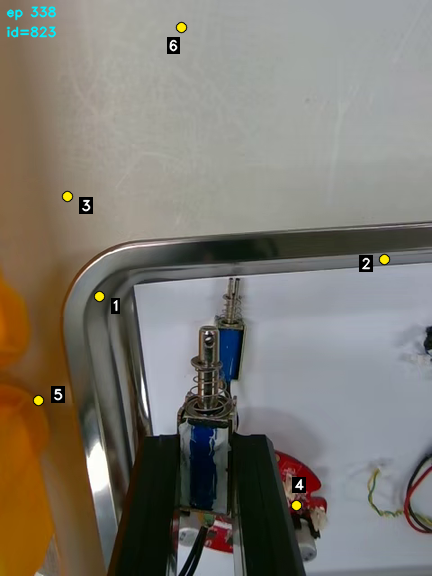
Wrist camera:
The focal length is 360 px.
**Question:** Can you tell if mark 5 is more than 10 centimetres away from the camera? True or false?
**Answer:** true

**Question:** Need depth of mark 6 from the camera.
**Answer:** 15.5 centimetres

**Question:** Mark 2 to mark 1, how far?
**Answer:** 14.1 centimetres

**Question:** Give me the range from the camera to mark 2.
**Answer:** 17.9 centimetres

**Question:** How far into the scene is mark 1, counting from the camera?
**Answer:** 16.0 centimetres

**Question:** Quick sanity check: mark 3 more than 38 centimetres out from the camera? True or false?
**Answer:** false

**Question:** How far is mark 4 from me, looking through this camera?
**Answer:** 20.0 centimetres

